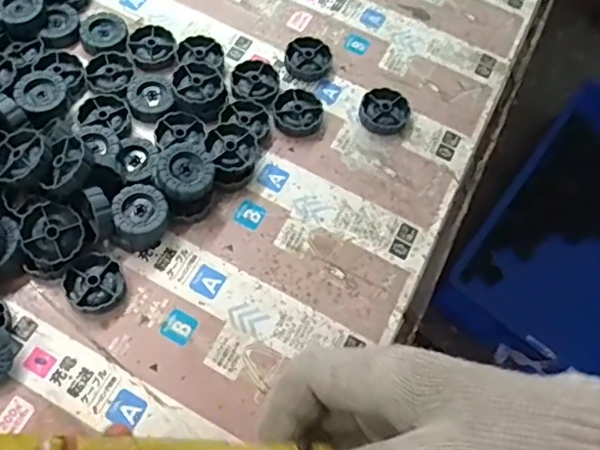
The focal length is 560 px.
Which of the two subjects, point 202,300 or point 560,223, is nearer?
point 202,300

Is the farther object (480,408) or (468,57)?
(468,57)

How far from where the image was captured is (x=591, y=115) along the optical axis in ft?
3.906

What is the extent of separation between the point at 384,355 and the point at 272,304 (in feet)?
0.401

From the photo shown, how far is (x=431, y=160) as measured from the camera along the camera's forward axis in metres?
0.444

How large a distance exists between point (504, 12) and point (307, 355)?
393 millimetres

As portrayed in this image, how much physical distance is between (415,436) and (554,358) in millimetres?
846

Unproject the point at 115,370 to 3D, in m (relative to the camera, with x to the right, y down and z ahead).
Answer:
(-0.116, 0.091, 0.341)

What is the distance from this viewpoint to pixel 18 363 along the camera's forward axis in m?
0.333

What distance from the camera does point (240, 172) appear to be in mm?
395

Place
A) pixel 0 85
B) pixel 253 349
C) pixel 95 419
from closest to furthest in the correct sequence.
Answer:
1. pixel 95 419
2. pixel 253 349
3. pixel 0 85

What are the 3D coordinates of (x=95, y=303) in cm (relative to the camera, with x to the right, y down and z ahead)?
(-13.3, 5.1, 35.1)

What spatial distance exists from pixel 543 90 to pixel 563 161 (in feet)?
0.586

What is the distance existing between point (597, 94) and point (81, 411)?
115.2 centimetres

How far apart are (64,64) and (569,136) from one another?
1.009 meters

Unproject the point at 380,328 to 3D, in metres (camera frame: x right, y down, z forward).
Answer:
(0.053, 0.069, 0.381)

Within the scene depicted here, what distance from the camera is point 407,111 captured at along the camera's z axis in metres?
0.452

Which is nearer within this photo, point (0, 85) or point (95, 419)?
point (95, 419)

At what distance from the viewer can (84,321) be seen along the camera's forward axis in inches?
13.81

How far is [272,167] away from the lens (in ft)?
1.385

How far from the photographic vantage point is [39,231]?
1.128 feet

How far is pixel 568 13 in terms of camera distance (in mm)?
1333

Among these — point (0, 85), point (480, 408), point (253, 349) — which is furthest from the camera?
point (0, 85)
